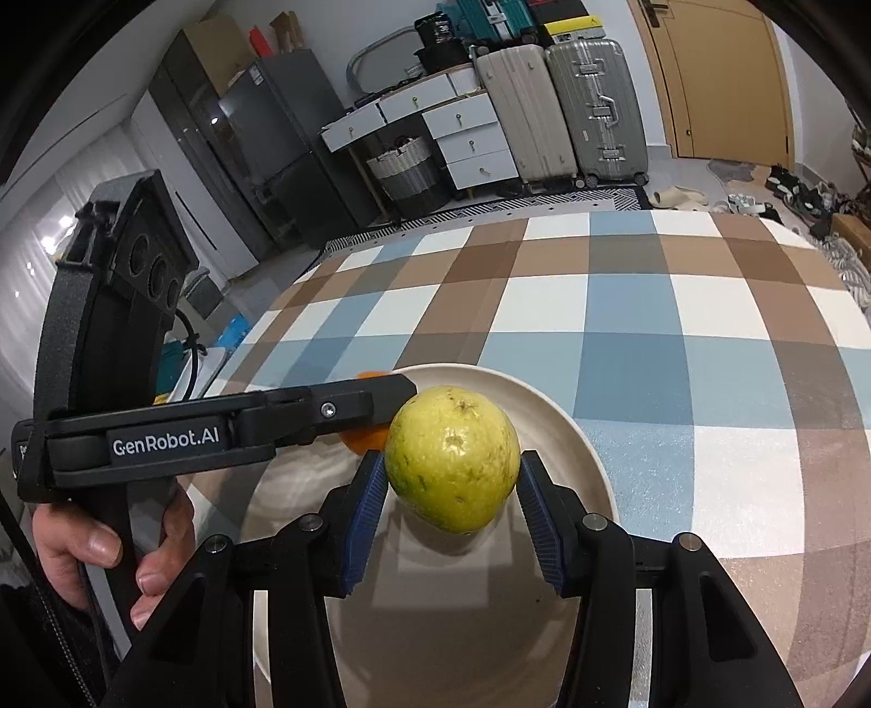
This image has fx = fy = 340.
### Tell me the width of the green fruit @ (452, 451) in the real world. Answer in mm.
About 46 millimetres.

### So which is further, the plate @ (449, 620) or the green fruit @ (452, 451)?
The plate.

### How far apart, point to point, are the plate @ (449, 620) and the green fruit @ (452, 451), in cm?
About 8.7 centimetres.

